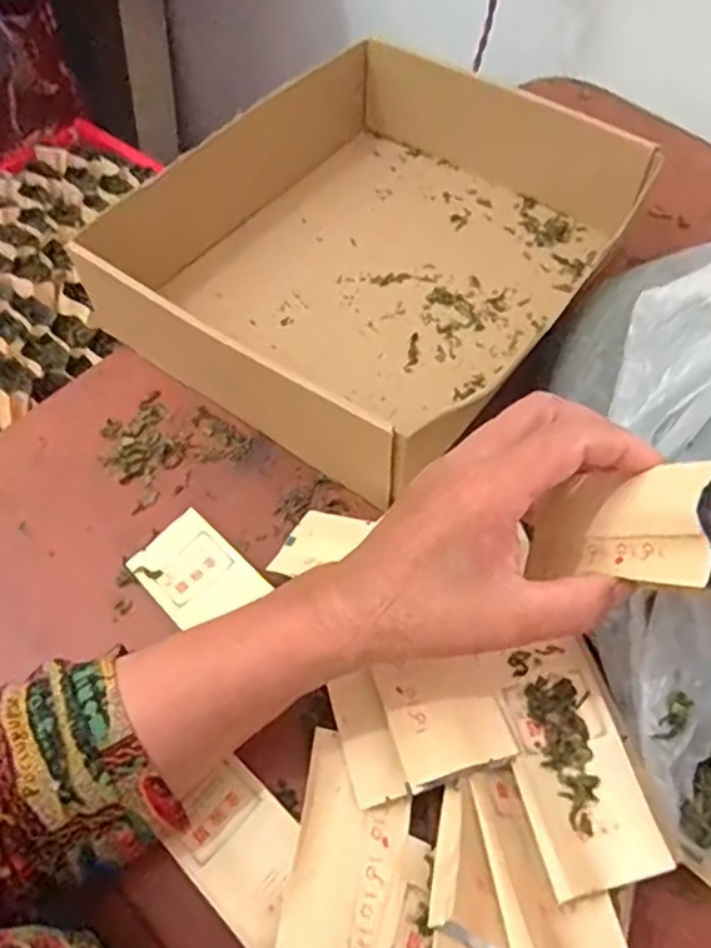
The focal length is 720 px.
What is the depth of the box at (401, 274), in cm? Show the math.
Opposite edges: (521, 89), (254, 428)
Real size ≈ 32.1 cm
Apparent size = √((521 − 254)² + (428 − 89)²) = 432 px
Distance = focal length × real size / apparent size = 720 × 32.1 / 432 = 53.5 cm
